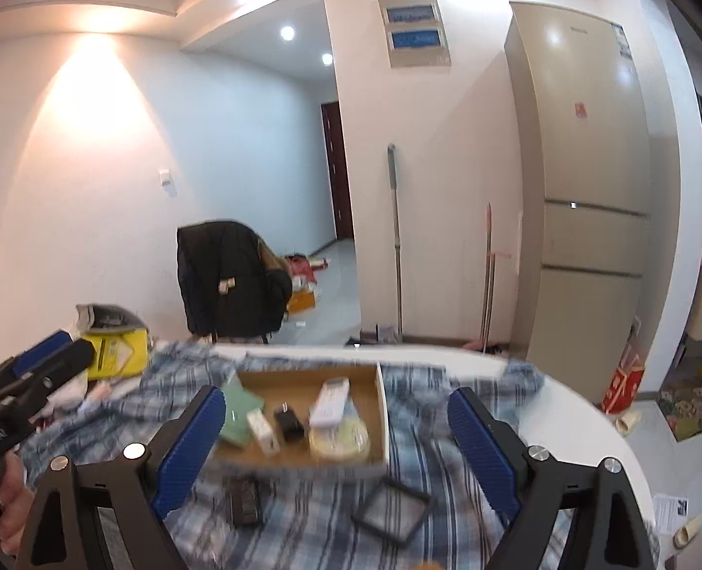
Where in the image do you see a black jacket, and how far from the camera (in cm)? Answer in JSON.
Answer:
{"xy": [232, 283], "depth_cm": 148.7}

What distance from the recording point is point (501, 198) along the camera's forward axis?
1.36 m

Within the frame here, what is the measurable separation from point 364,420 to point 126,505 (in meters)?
0.38

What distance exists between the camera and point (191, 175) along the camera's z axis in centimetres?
198.3

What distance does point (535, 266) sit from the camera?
107.6cm

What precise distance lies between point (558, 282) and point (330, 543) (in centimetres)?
114.6

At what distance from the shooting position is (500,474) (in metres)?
0.07

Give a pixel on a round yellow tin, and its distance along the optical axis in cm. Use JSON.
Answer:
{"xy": [339, 439], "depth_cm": 30.7}

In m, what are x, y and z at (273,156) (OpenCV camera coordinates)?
(-0.823, -1.415, 3.009)

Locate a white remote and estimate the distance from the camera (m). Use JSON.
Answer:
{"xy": [329, 402], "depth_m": 0.367}

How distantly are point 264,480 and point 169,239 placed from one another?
80.07 inches

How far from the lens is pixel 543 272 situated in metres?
0.99

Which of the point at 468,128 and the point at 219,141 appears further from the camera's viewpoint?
the point at 219,141

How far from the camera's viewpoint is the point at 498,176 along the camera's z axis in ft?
4.36

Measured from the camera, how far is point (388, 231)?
163.3cm

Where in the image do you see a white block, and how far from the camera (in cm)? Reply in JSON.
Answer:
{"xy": [263, 431], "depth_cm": 32.6}

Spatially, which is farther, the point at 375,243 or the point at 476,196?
the point at 375,243

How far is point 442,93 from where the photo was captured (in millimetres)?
1269

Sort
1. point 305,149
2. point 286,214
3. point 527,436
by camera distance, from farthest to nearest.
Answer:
point 305,149
point 286,214
point 527,436

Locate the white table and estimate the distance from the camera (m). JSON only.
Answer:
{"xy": [575, 419], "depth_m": 0.321}

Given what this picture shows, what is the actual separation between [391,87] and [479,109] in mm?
465

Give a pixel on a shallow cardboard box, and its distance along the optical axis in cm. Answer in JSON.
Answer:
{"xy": [382, 410], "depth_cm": 36.7}

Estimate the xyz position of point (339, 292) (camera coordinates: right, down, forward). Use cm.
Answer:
(-10.4, 7.2, 280.2)
